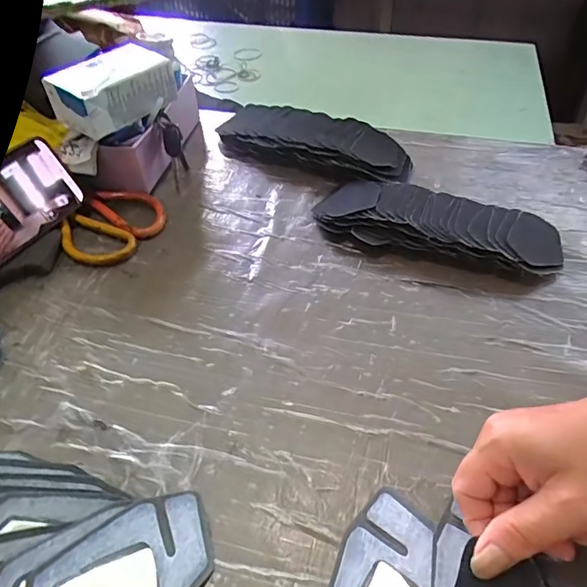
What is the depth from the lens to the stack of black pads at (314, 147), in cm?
54.5
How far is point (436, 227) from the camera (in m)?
0.43
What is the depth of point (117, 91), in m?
0.44
